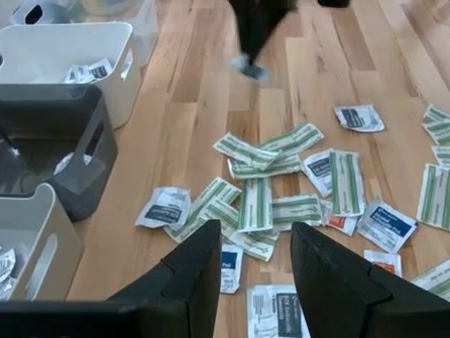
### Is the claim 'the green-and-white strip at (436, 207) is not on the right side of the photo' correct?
No

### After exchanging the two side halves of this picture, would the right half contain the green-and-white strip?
No

